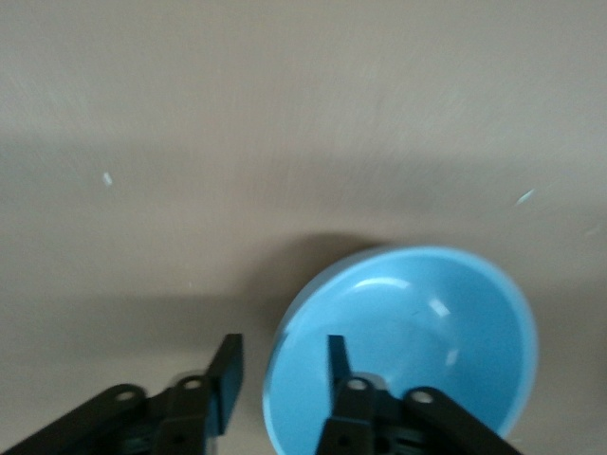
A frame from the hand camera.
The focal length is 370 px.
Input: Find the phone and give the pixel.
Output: I don't see the phone anywhere in the frame.
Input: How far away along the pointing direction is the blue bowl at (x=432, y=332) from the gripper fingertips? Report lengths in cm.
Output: 3.8 cm
